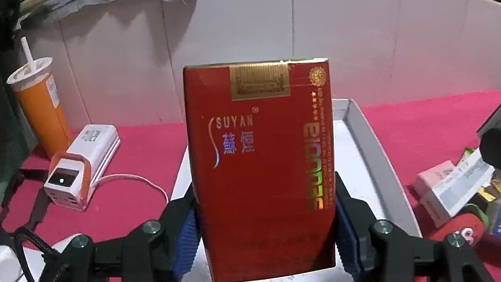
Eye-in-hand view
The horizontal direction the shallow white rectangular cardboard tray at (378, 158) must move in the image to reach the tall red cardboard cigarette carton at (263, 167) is left.
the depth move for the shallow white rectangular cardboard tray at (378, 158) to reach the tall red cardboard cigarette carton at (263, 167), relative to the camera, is closer
